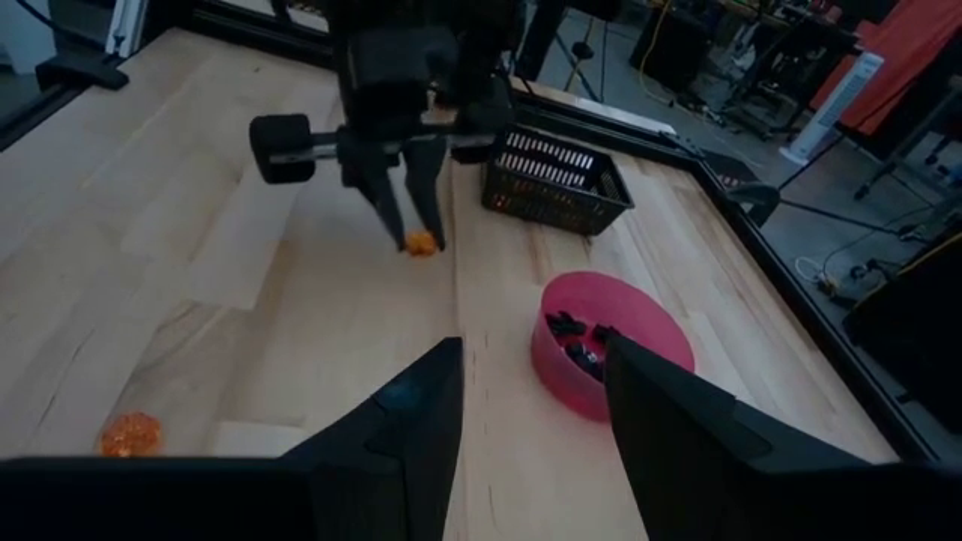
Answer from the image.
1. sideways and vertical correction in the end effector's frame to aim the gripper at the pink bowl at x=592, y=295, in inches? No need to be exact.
3 in to the right, 4 in down.
